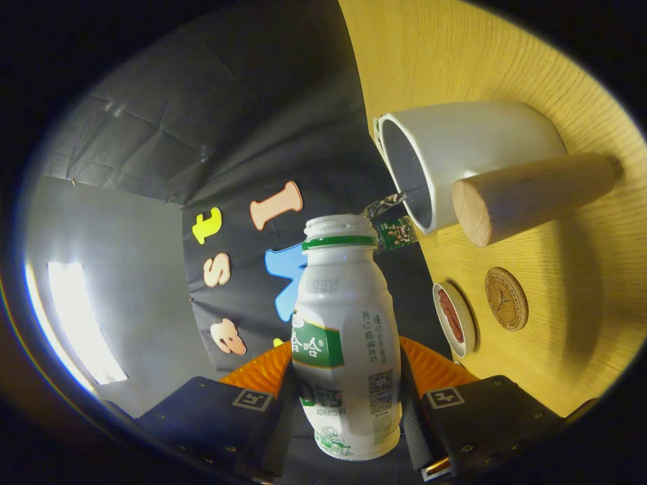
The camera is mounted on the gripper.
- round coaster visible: yes
